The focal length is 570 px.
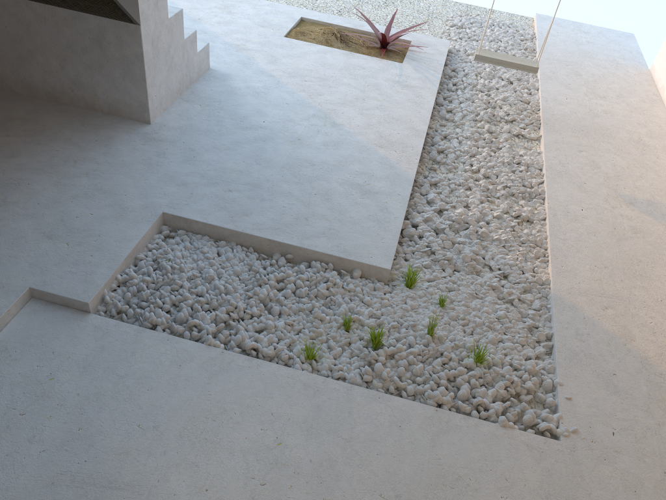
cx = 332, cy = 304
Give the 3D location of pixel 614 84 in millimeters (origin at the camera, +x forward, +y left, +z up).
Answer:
(5112, -2510, 1951)

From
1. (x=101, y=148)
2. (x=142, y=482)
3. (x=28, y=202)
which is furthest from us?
(x=101, y=148)

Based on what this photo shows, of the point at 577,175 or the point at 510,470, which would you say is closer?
the point at 510,470

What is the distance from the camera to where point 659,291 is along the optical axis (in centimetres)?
307

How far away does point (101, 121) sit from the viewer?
11.4 ft

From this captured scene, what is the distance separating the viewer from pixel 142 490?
1.94 meters

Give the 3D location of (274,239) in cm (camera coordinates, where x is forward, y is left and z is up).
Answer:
(288, 30, 33)

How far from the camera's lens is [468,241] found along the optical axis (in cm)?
320

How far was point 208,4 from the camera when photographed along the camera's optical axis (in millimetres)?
5093

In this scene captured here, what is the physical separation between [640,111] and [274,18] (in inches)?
127

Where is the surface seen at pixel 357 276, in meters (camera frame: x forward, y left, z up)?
(2.85, -0.12, 0.14)

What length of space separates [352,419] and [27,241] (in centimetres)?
171

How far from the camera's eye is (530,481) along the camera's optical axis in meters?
2.15

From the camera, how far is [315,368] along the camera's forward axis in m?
2.45

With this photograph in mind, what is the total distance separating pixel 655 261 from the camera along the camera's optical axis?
3262 mm

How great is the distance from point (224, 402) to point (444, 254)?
1.46 metres

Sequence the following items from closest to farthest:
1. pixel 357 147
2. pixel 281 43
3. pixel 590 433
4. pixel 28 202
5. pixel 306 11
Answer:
pixel 590 433 < pixel 28 202 < pixel 357 147 < pixel 281 43 < pixel 306 11

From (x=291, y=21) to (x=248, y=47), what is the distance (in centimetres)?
75

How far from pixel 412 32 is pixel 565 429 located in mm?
4170

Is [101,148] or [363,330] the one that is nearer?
[363,330]

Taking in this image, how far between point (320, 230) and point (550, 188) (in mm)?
1667

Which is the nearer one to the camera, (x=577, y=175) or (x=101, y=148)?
(x=101, y=148)

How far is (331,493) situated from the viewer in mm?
2012
